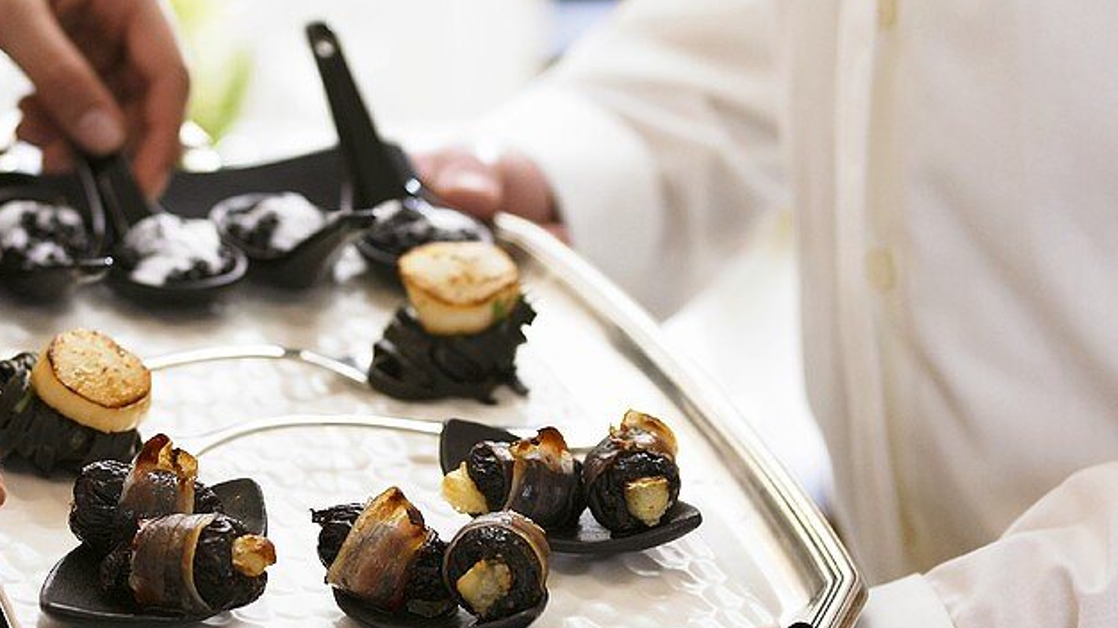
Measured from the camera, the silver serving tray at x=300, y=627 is 41.9 inches away.
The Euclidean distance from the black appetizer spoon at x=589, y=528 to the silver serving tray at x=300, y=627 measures 5.0 inches.
